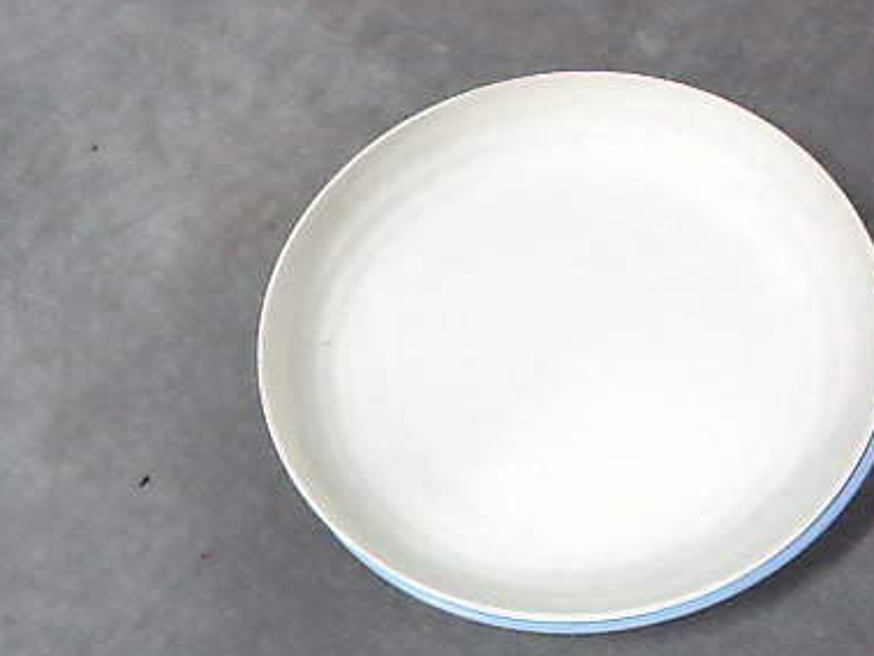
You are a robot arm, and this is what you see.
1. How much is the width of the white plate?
7.8 inches
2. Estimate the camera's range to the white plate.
14.6 inches
